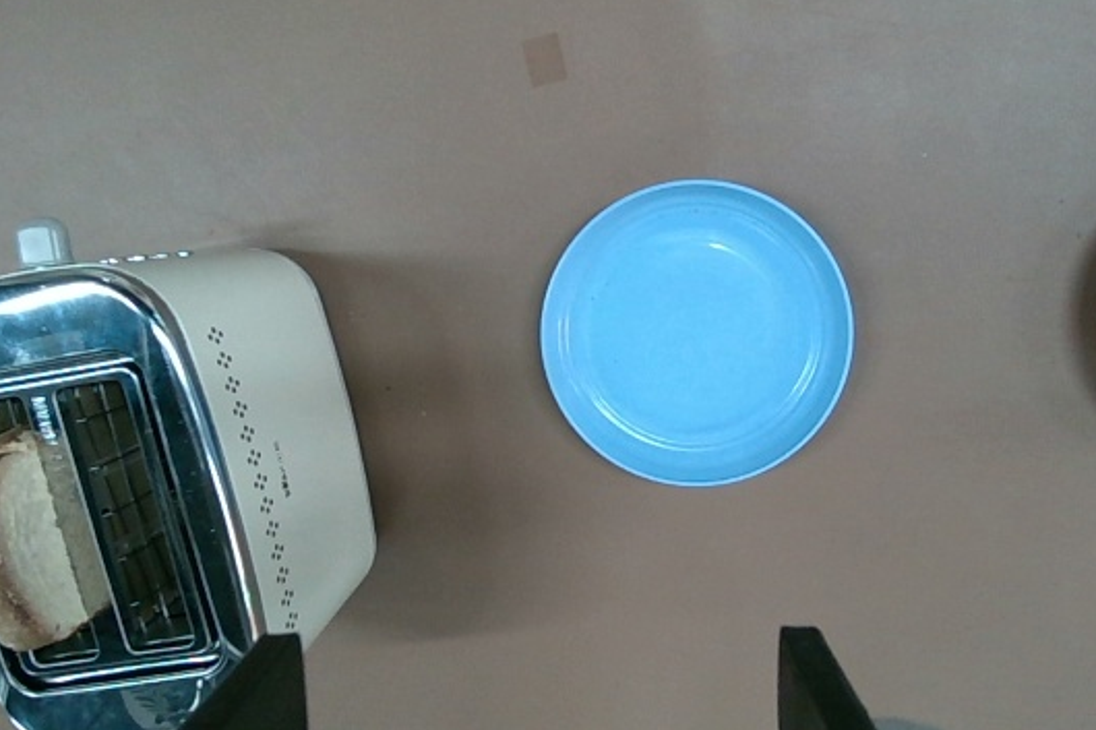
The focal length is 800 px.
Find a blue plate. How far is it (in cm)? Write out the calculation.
Location: (699, 313)
Edges: (542, 332), (853, 332)
Apparent span = 853 - 542 = 311 px
Physical span ≈ 19.8 cm
Distance = focal length × physical span / apparent span = 800 × 19.8 / 311 = 50.9 cm
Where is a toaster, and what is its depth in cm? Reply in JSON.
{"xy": [180, 375], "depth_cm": 37.6}
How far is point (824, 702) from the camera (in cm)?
12.0
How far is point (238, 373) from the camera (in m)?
0.41
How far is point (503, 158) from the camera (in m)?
0.53
